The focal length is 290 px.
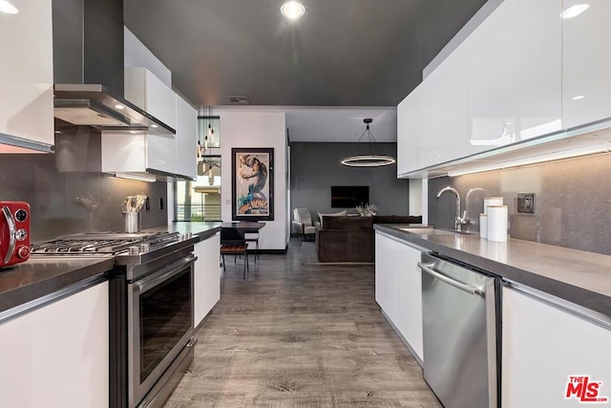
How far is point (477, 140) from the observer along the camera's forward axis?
1559 mm

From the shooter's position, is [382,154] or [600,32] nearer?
[600,32]

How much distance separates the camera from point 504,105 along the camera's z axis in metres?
1.36

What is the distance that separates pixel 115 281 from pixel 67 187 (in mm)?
859

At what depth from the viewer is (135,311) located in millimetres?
1311

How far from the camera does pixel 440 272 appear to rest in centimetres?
152

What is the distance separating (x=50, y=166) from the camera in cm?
161

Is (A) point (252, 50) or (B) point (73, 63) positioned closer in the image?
(B) point (73, 63)

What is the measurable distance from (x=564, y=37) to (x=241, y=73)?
3052 mm

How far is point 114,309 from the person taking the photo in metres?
1.25

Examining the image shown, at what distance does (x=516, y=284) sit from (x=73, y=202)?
2.31 m

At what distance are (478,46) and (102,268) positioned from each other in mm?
2092

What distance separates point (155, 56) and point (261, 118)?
3.35 metres

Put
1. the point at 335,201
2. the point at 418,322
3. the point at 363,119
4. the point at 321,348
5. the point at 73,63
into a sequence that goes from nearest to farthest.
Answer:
the point at 73,63, the point at 418,322, the point at 321,348, the point at 363,119, the point at 335,201

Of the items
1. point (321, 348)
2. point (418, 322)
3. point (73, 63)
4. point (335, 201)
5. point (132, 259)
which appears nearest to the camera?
point (132, 259)

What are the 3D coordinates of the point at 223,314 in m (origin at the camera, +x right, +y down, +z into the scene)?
(-0.81, 1.10, 2.90)

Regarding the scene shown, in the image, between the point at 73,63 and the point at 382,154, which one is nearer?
the point at 73,63

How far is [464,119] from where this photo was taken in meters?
1.68

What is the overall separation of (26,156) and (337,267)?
4290 millimetres

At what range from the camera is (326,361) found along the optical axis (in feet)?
6.78

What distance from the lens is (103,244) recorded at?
4.93 ft

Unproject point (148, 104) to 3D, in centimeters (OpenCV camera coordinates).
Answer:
(-110, -70, 206)

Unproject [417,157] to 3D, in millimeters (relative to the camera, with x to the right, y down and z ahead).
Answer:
(917, -382, 2393)
